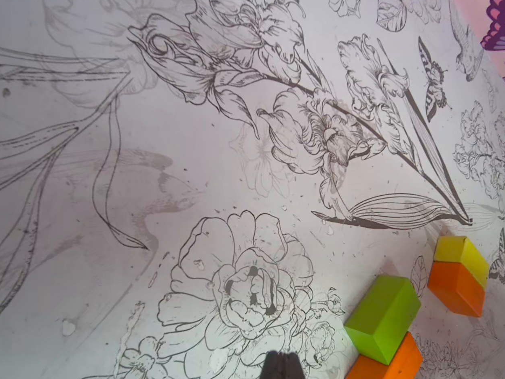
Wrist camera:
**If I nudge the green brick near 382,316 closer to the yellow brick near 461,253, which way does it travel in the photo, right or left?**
right

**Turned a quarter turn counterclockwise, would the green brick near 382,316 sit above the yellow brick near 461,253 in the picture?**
no

